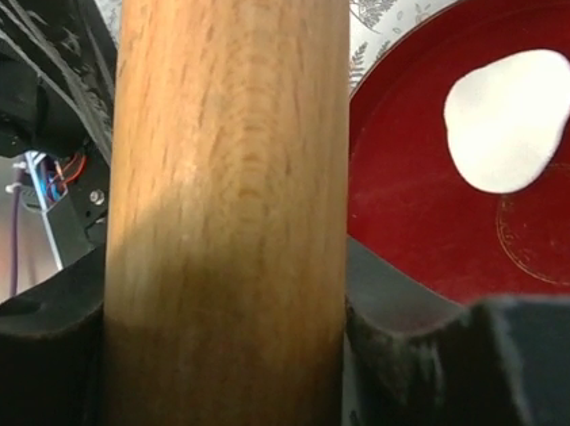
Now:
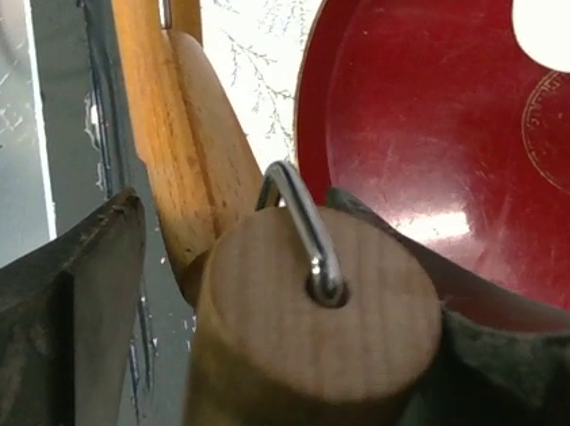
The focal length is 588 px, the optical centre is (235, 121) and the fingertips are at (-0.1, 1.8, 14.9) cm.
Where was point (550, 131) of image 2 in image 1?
[524, 240]
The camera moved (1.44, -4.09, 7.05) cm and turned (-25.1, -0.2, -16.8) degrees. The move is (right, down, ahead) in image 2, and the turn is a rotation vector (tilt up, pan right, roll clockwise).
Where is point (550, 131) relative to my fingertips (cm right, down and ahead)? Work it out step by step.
Same point in image 1: (524, 240)
Lens distortion: small
Without the rotation = (524, 240) rotated by (25.1, 0.2, 16.8) degrees = (512, 61)
Shift in y = 61 - 131 = -70 px
Pixels from centre = 61 - 121 = -60 px
Depth = (focal length · move down - pixels from centre · move ahead) / shift = (588 · (-4.09) - (-60) · 7.05) / (-70) = (-2404.92 - (-423)) / (-70) = -1981.92 / (-70) = 28.3 cm
Right of the camera = (x - centre x) · depth / focal length = (550 - 235) · 28.3 / 588 = 15.2 cm
Down from the camera = (y - centre y) · depth / focal length = (131 - 121) · 28.3 / 588 = 0.5 cm
From the fingertips = (right, down, depth) - fingertips = (15.2, 0.5, 28.3) - (-0.1, 1.8, 14.9) = (15.3, -1.3, 13.4) cm
Is that point where the fingertips would close? no
